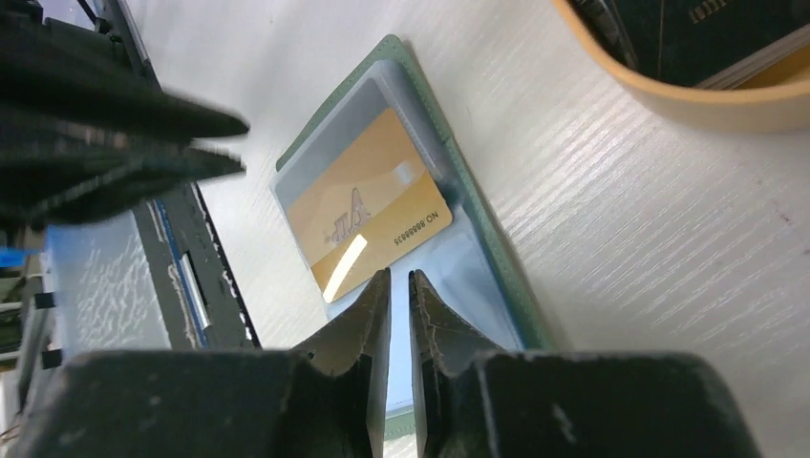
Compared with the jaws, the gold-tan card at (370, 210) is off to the left.
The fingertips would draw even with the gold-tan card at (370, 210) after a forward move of 38 mm.
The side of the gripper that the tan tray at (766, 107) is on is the right.
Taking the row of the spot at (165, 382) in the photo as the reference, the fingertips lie above it.
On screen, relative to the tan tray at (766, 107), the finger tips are lower.
